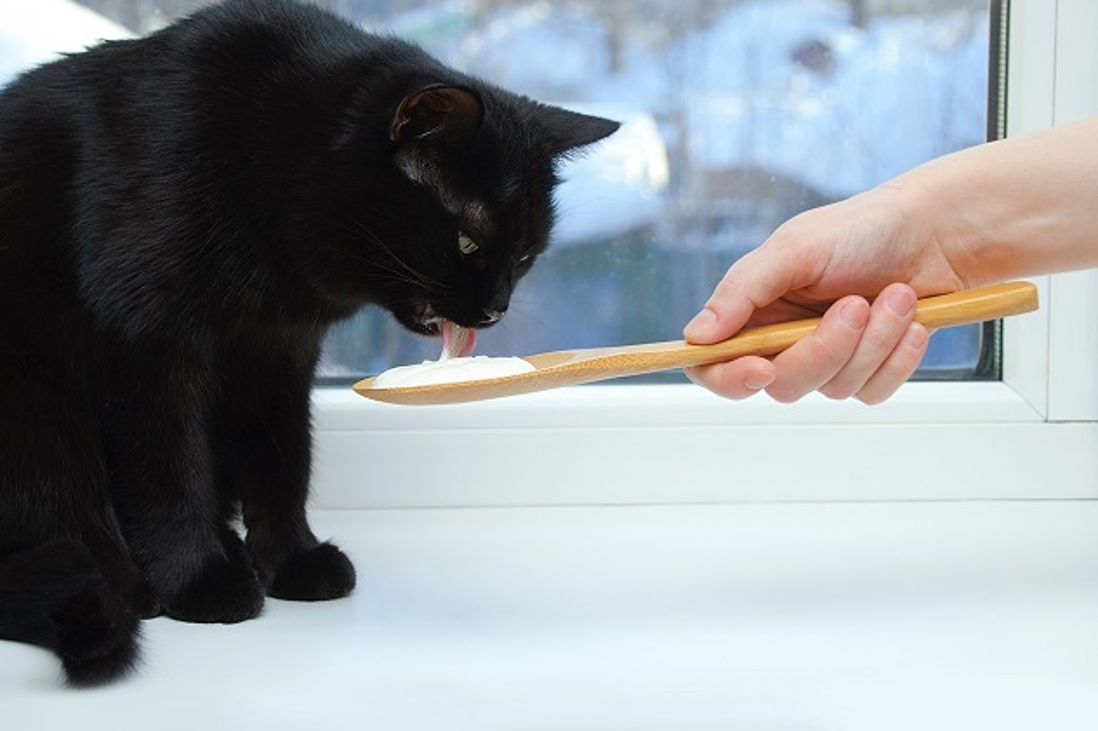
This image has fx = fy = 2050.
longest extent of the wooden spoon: 11 inches
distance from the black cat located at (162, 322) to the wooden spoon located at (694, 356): 9 inches
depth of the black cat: 36 inches
